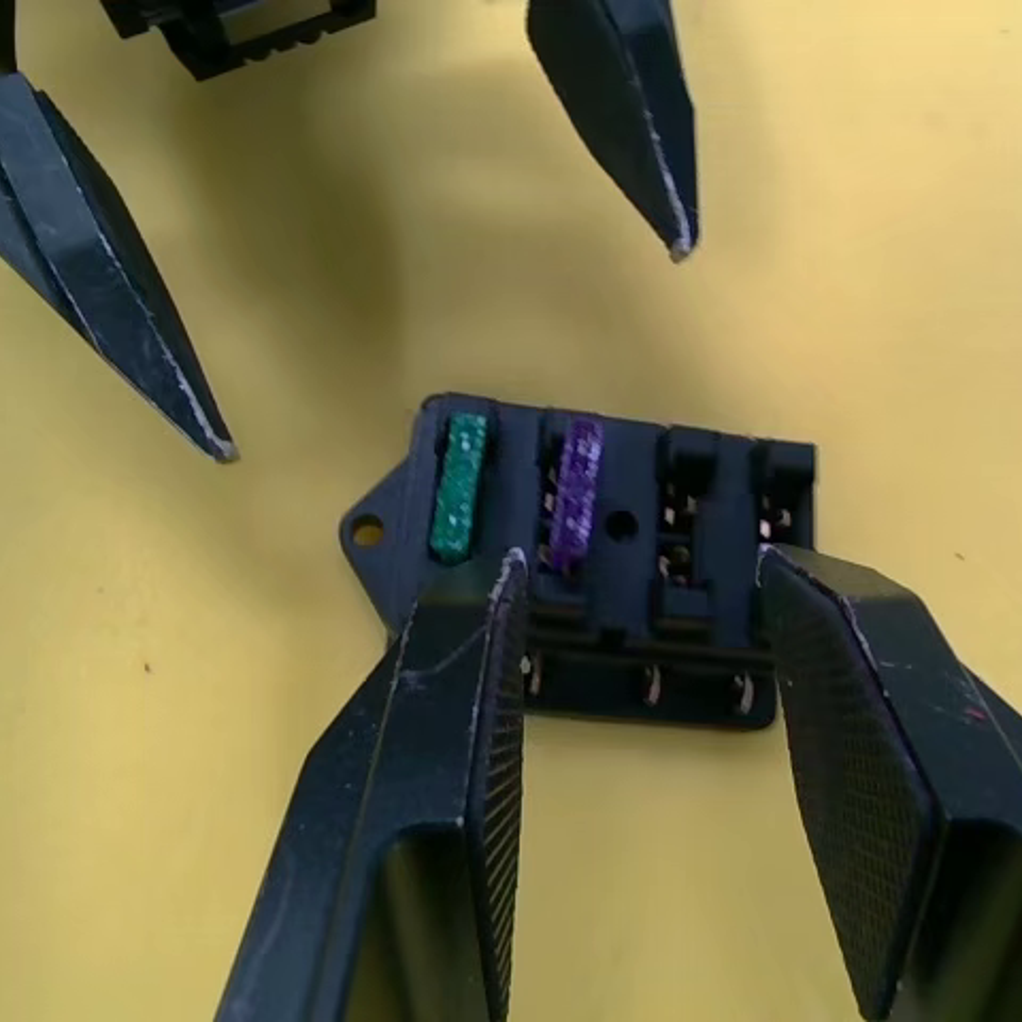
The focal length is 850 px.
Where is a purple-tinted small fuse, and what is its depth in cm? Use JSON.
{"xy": [578, 477], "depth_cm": 13.4}
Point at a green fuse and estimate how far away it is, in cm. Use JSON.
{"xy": [454, 501], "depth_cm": 13.2}
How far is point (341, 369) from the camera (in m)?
0.156
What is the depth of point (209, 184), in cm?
15.7
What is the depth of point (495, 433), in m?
0.139
